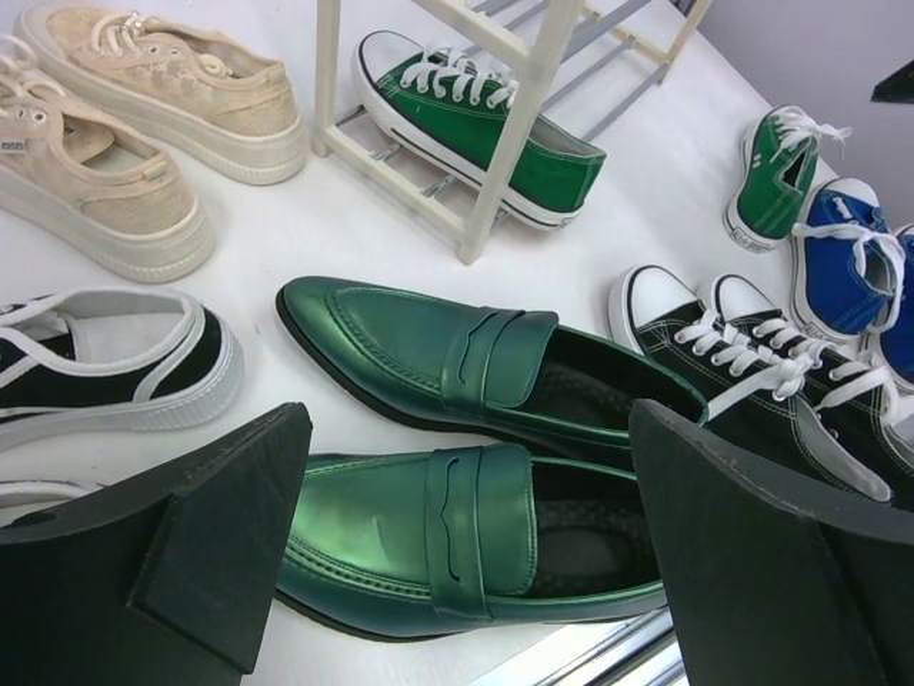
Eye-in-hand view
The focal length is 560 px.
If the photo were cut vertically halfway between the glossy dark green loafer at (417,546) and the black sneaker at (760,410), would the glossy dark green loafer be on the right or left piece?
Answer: left
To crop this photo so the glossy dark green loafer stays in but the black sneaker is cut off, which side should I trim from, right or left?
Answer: right
